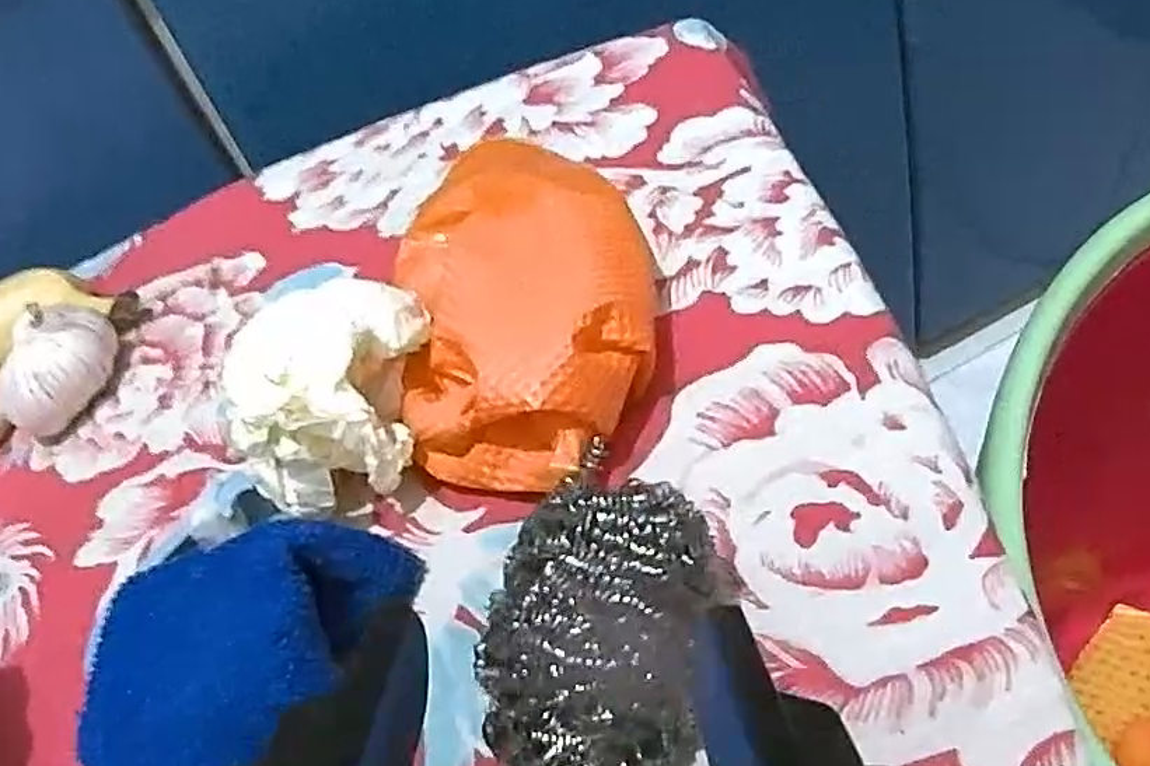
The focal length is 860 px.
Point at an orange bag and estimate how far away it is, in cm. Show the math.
Position in the image: (528, 261)
Endpoints: (432, 319), (656, 311)
Span in pixels = √((656 - 432)² + (319 - 311)²) = 224 px
Physical span ≈ 5.3 cm
Depth = focal length × physical span / span in pixels = 860 × 5.3 / 224 = 20.3 cm
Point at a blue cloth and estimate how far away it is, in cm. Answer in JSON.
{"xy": [209, 640], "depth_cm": 16.8}
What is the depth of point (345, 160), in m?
0.354
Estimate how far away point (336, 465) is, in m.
0.195
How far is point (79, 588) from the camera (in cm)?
23.3
